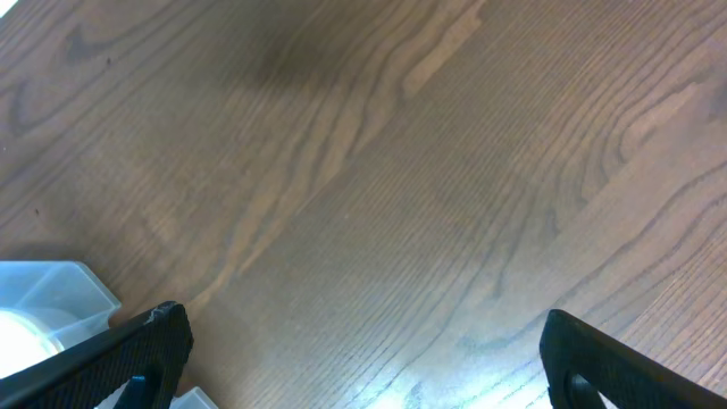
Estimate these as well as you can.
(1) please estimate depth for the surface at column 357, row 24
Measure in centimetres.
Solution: 34.2 centimetres
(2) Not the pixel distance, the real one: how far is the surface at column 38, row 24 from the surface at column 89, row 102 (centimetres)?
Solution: 9.7 centimetres
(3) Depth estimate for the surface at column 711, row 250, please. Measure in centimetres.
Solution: 31.4 centimetres
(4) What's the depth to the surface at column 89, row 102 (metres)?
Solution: 0.353 metres
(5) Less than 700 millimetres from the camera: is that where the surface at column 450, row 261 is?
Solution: yes
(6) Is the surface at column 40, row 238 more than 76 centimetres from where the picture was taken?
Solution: no
